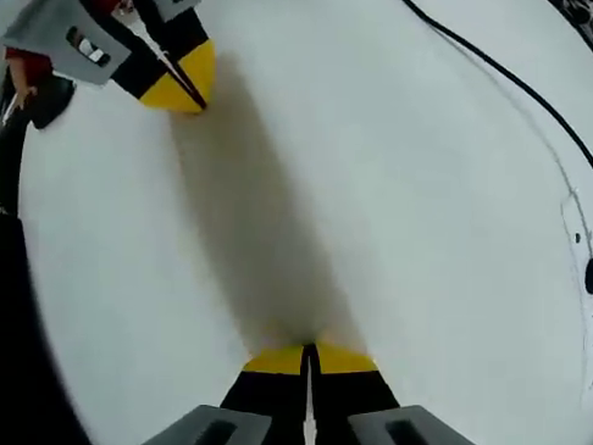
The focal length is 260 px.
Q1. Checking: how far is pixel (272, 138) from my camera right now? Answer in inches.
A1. The depth is 6.6 in.

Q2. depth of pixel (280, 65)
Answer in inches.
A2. Around 7.1 in.

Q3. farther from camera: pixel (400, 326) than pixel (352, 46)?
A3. no

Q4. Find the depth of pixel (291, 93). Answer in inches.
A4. Looks like 6.9 in.

